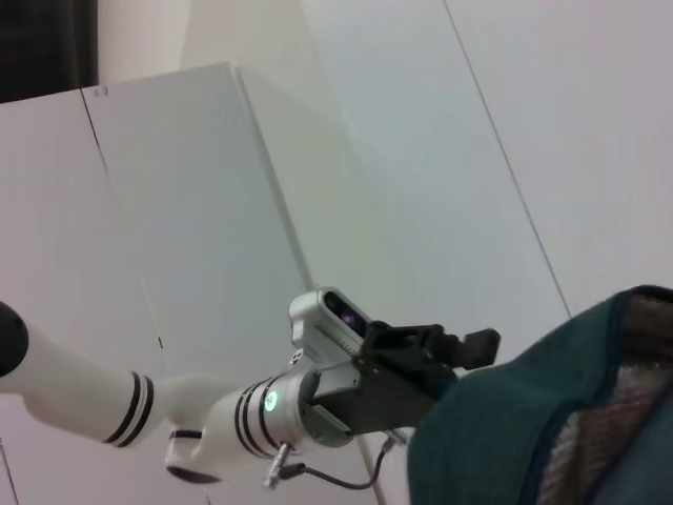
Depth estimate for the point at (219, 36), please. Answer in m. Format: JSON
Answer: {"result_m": 1.57}
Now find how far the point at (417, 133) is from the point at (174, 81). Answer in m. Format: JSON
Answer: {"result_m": 0.84}
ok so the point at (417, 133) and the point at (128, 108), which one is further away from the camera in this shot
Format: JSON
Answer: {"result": "point at (128, 108)"}
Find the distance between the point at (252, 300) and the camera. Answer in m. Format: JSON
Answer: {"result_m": 1.50}
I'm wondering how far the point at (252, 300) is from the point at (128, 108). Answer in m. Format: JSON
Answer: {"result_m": 0.54}
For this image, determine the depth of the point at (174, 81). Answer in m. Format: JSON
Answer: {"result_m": 1.55}
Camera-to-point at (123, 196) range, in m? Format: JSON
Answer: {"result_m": 1.48}
